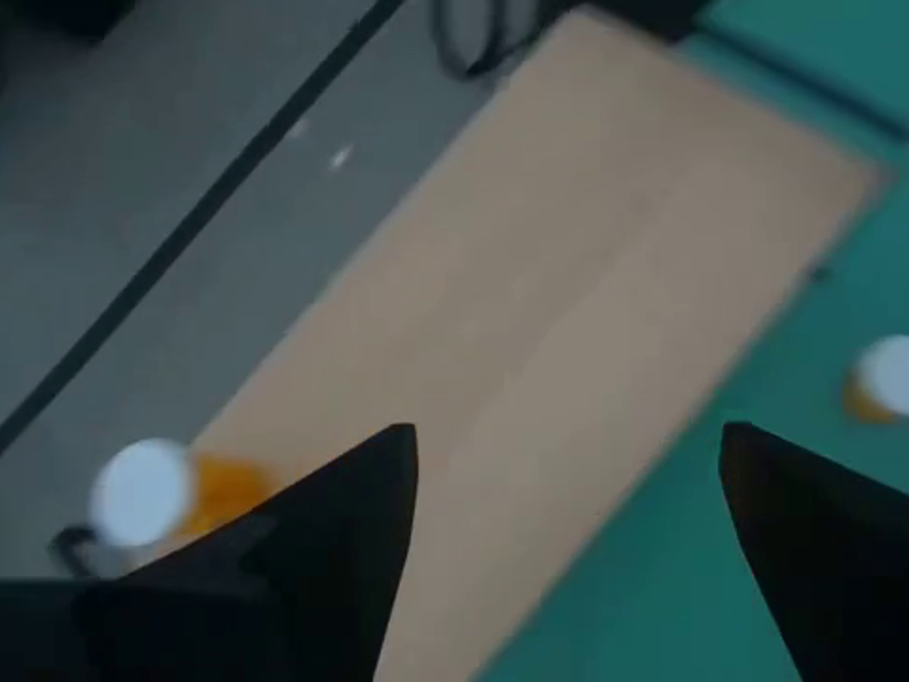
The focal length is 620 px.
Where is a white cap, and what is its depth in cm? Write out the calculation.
Pixel: (141, 499)
Opposite edges: (141, 442), (141, 546)
Apparent size = 546 - 442 = 104 px
Real size: about 4.5 cm
Depth = focal length * real size / apparent size = 620 * 4.5 / 104 = 26.8 cm
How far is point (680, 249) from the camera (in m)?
0.31
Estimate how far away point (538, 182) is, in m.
0.33
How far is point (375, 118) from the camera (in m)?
1.63
